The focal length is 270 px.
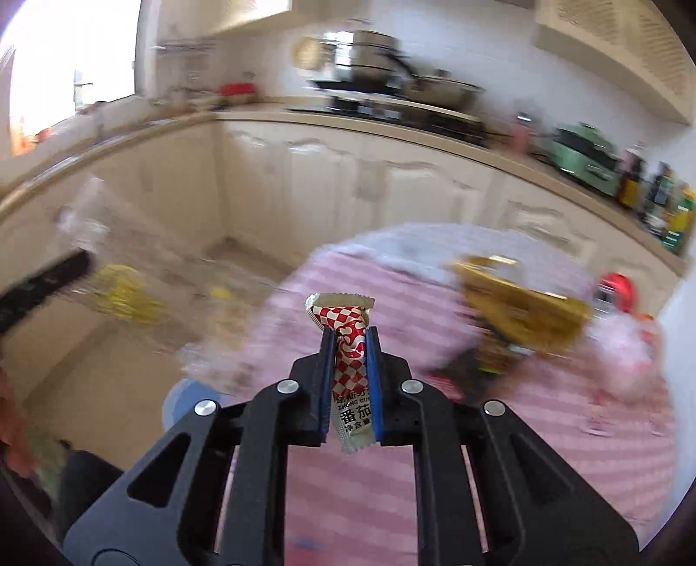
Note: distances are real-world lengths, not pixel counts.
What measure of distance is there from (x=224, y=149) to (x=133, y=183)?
1.588ft

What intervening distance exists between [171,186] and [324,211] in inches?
28.72

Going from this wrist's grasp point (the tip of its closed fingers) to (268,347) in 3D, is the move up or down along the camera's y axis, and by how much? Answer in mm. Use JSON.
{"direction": "down", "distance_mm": 28}

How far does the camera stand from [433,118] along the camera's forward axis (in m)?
0.896

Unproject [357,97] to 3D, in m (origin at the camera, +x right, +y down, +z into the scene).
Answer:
(0.028, -0.619, 0.840)

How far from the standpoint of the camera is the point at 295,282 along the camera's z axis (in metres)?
0.268

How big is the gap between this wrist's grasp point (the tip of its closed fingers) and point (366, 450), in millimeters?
83

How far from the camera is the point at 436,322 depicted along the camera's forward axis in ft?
0.785

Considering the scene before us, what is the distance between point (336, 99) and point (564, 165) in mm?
908

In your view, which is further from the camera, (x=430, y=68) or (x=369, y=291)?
(x=430, y=68)

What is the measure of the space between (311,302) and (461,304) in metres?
0.188

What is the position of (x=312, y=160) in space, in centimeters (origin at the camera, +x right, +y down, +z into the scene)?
(-13.4, -39.0, 91.4)

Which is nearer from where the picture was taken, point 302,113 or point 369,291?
point 369,291

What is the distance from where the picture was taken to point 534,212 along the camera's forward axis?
0.617 meters

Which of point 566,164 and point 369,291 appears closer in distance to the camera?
point 369,291

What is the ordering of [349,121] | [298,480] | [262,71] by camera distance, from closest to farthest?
[298,480]
[349,121]
[262,71]

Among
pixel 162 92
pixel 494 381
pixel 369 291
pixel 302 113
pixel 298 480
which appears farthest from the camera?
pixel 162 92

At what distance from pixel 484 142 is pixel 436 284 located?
746 millimetres

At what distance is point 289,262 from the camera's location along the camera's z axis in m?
1.294

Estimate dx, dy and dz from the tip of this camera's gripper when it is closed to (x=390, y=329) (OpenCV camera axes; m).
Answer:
(0.034, 0.017, 0.100)

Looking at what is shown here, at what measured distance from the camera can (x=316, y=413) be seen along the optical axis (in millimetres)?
69

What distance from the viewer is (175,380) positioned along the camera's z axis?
0.800 m

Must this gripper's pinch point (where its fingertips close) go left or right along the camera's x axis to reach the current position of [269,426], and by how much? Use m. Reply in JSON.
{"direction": "left", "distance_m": 0.022}

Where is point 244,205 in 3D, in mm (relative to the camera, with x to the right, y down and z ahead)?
(-528, -311, 1252)

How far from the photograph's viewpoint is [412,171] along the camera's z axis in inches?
29.82

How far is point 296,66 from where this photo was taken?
1240mm

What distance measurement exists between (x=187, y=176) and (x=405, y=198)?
3.229ft
